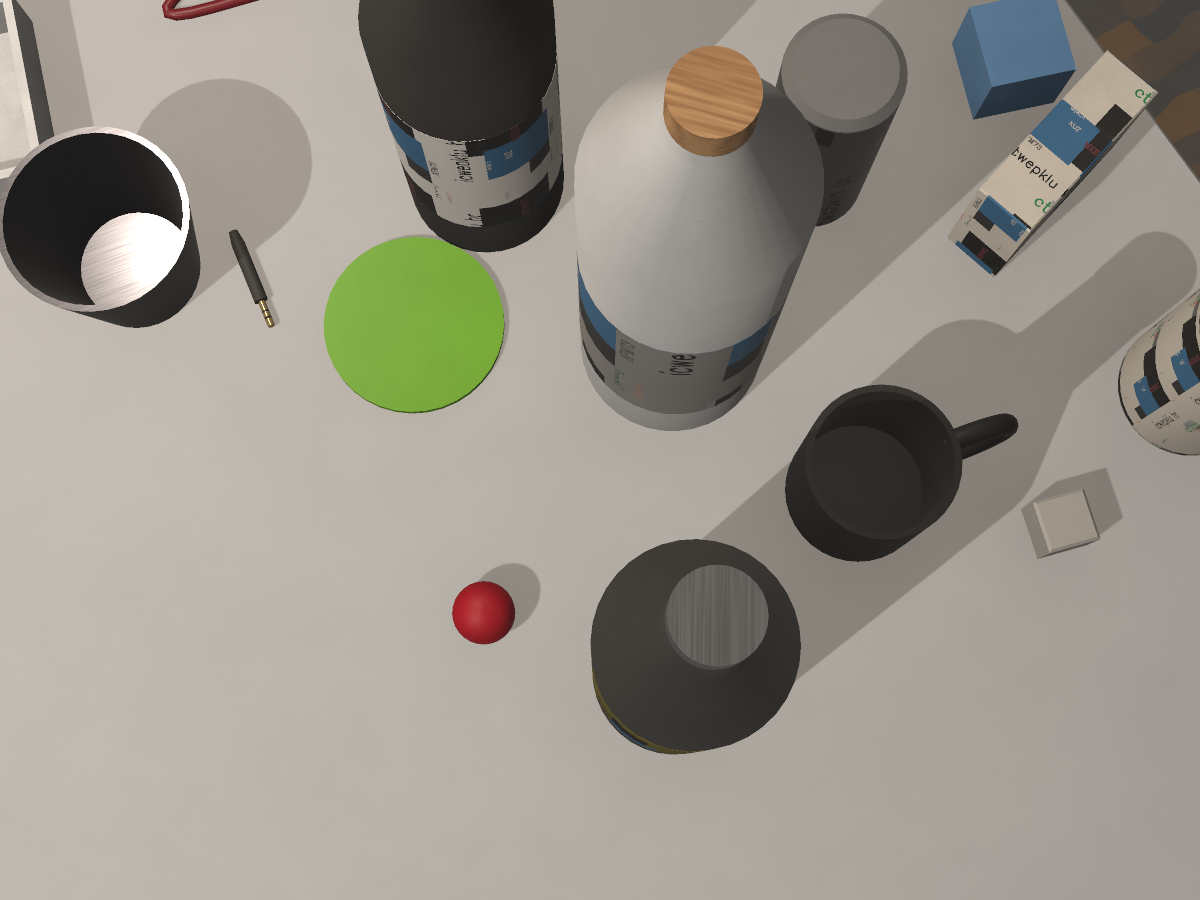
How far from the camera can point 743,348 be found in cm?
68.3

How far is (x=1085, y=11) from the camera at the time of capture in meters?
1.85

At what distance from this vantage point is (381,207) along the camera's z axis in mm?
838

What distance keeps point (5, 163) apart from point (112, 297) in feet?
0.29

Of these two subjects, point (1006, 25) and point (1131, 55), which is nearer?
point (1006, 25)

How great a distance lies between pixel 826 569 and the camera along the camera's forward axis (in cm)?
80.5

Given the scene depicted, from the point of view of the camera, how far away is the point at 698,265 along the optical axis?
0.58 meters

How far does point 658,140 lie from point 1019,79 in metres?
0.33

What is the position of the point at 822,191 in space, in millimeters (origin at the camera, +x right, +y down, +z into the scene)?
(78, -90, 595)

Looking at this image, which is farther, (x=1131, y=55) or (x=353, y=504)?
(x=1131, y=55)

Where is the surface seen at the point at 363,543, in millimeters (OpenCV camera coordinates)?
(-112, 44, 807)

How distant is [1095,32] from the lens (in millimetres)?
1843

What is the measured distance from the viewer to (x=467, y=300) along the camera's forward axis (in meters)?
0.82

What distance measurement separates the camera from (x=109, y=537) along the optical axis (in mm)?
808

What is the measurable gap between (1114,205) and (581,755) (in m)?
0.37

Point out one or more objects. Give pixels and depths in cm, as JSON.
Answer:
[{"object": "box", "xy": [1051, 163], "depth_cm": 76.6}, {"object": "cube", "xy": [1012, 55], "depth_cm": 80.9}]

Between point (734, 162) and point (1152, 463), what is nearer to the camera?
point (734, 162)

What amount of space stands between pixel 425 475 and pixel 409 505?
0.053 feet
